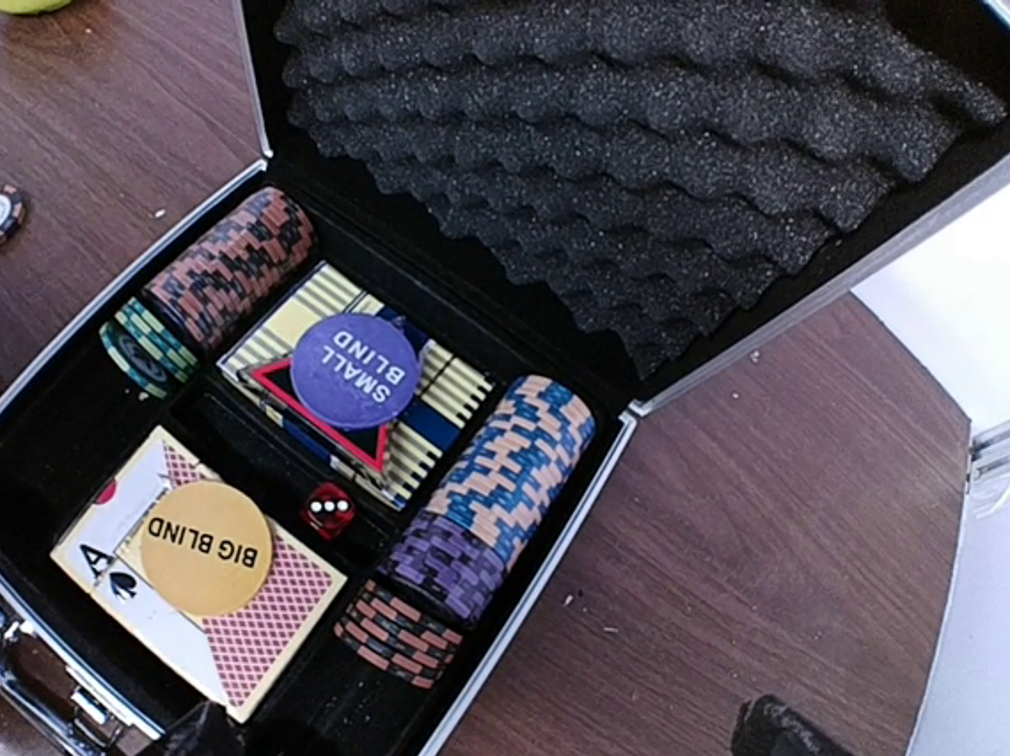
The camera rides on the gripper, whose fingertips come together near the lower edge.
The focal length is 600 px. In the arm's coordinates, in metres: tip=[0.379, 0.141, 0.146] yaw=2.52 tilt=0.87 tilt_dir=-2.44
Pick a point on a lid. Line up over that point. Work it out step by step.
Lid: pixel (652, 176)
Spot straight below the gripper: (403, 709)
Offset right in the image ≈ 0.046 m
Offset up in the image ≈ 0.135 m
Image right, in the arm's axes = (cos(yaw), sin(yaw)) = (cos(2.52), sin(2.52)) = (-0.813, 0.582)
Image up, in the arm's axes = (-sin(yaw), cos(yaw)) = (-0.582, -0.813)
Move = offset right × image right + offset up × image up = 0.046 × (-0.813, 0.582) + 0.135 × (-0.582, -0.813) = (-0.116, -0.083) m
New position = tip + move = (0.379, 0.141) + (-0.116, -0.083) = (0.263, 0.058) m
Distance to move = √((-0.116)² + (-0.083)²) = 0.143 m
Already lined up (within 0.02 m)? 0.143 ≥ 0.02, so no
